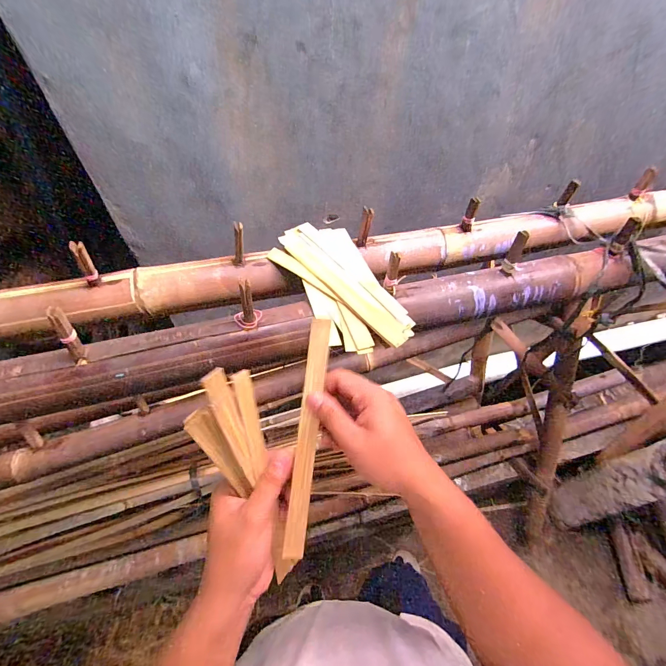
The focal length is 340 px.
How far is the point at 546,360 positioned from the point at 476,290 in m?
0.694

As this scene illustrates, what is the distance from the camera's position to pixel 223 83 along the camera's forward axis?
51.5 cm

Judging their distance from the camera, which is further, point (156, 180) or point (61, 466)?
point (61, 466)

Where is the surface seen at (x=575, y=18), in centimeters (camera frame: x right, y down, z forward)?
(39.5, -51.3, 56.1)

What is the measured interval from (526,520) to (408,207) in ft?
4.266

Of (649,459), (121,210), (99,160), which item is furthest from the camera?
(649,459)

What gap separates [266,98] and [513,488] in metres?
1.505

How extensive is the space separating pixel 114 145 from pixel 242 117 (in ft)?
0.677

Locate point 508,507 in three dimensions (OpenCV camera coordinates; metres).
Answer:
(0.696, 0.694, 1.367)

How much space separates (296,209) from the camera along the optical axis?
27.89 inches

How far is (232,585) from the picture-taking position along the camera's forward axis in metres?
0.297

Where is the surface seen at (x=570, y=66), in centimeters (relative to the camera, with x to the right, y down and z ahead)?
(43.1, -48.4, 62.5)

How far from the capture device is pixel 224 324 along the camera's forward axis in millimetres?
419

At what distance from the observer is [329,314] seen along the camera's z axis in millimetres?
433

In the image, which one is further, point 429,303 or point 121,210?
point 121,210

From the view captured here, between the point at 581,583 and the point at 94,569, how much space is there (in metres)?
1.656

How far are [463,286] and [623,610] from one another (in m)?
1.601

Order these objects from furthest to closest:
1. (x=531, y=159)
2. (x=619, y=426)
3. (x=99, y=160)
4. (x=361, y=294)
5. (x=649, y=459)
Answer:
(x=619, y=426), (x=649, y=459), (x=531, y=159), (x=99, y=160), (x=361, y=294)

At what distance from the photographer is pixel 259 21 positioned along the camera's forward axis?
468 millimetres

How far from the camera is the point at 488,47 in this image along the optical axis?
0.564 m

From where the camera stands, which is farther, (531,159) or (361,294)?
(531,159)

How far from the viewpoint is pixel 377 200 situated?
0.730m

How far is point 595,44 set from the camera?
1.994 ft
